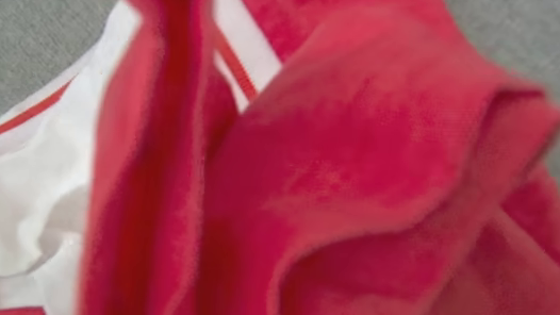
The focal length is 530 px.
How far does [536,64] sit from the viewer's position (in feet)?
0.47

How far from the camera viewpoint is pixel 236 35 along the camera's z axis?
0.13 metres

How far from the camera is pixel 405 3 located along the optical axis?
13.6cm

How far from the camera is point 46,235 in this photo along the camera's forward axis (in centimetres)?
14.2

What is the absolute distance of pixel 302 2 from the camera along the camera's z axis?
13.5cm

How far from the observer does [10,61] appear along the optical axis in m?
0.18

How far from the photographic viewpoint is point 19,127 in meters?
0.17

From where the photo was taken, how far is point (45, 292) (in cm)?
14.0

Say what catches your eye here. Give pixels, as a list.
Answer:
- garment (290, 229)
